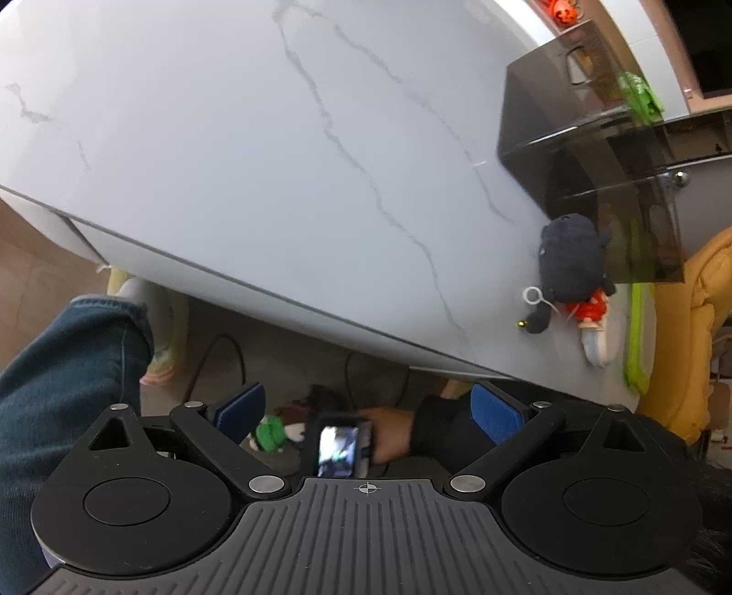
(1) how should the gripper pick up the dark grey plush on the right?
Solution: Gently squeeze its soft body, avoiding the ring.
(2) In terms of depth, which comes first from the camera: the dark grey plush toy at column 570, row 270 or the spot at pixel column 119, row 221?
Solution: That's the spot at pixel column 119, row 221.
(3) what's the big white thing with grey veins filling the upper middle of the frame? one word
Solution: Table
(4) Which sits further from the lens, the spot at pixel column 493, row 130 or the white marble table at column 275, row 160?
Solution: the spot at pixel column 493, row 130
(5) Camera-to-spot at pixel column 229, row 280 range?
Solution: The depth is 16.1 cm.
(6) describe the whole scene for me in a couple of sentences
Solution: A white marble-look tabletop with grey veins fills most of the view, with a smoky see-through box and a few small toy-like items along its right side. Below the table edge there's a jeans-clad leg, a shoe and a hand holding a device with a lit screen. The gripper's black body and blue-padded fingers cover the bottom of the frame, and something yellow and padded sits at the far right.
